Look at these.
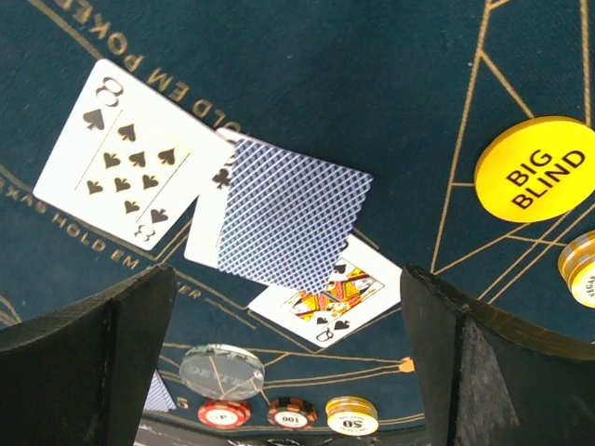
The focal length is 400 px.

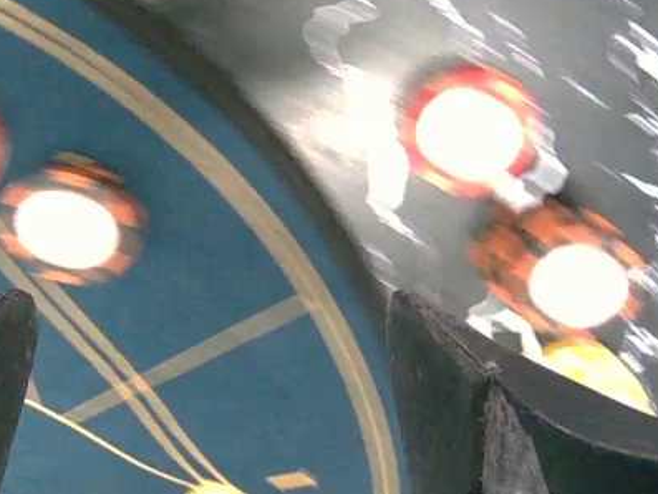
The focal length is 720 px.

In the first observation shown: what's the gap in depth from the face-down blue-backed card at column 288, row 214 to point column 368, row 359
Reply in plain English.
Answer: Point column 368, row 359 is more remote from the camera than the face-down blue-backed card at column 288, row 214 by 2.9 inches.
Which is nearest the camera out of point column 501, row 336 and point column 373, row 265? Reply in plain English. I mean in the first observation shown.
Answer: For point column 501, row 336 versus point column 373, row 265, closer to the camera is point column 501, row 336.
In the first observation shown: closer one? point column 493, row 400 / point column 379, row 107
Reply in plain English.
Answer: Of point column 493, row 400 and point column 379, row 107, the one in front from the camera's view is point column 493, row 400.
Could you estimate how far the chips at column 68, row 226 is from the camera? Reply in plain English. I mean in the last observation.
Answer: From the lens, the chips at column 68, row 226 is about 8.8 inches away.
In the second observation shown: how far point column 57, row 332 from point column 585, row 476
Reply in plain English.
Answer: The distance separating point column 57, row 332 and point column 585, row 476 is roughly 8.9 inches.
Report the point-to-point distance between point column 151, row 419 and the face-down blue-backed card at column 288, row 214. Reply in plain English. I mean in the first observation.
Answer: The 3D distance between point column 151, row 419 and the face-down blue-backed card at column 288, row 214 comes to 12.0 inches.
